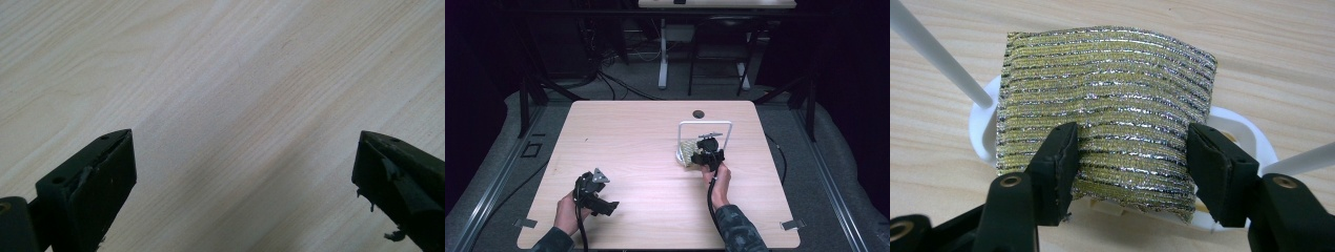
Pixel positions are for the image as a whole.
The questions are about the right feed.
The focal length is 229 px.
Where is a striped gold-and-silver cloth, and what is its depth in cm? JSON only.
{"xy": [1105, 105], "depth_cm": 9.1}
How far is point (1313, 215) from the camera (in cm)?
5.3
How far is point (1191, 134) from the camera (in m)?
0.090
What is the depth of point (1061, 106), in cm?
9.7
